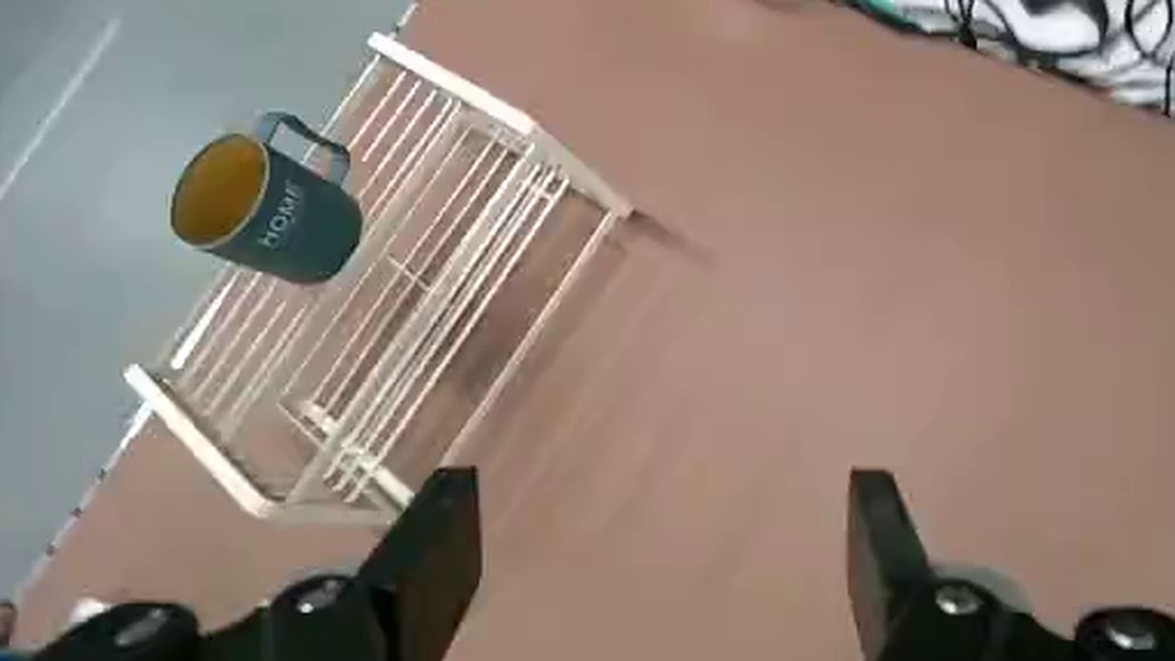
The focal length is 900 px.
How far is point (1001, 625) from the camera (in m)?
0.099
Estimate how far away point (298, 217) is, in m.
0.589
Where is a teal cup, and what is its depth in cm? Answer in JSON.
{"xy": [261, 206], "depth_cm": 56.2}
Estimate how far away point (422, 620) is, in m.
0.120
